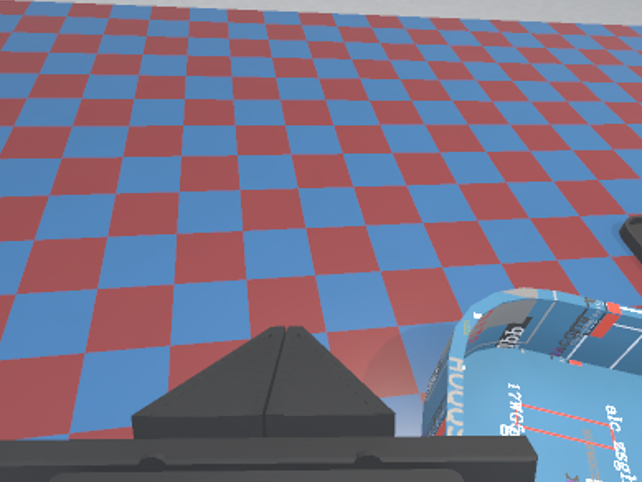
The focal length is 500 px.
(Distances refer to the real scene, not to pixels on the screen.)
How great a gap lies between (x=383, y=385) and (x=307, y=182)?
0.20 m

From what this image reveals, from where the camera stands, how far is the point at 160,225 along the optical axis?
0.39 metres

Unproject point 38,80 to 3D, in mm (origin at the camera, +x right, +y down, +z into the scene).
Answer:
(-290, -166, 516)

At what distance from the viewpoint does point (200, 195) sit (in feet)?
1.36

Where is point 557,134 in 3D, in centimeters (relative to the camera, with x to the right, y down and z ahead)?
(25.9, -11.7, 53.9)

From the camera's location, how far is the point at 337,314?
34.2 centimetres

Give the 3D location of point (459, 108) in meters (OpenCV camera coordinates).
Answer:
(0.158, -0.151, 0.559)

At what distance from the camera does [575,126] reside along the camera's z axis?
0.56 m

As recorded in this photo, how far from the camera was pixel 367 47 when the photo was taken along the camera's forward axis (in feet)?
2.13

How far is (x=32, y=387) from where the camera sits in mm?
287

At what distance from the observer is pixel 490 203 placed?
17.44 inches

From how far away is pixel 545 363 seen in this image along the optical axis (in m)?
0.33

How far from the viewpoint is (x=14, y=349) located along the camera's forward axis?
0.991ft
